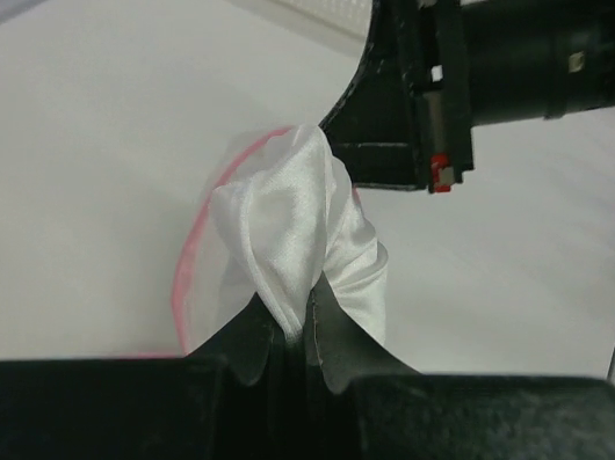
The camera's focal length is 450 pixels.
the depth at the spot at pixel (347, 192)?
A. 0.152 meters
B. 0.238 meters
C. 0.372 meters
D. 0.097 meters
A.
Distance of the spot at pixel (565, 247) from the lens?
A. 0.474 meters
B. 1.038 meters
A.
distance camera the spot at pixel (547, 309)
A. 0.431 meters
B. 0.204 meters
A.
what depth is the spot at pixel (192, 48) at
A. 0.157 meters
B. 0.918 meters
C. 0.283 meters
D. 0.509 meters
D.
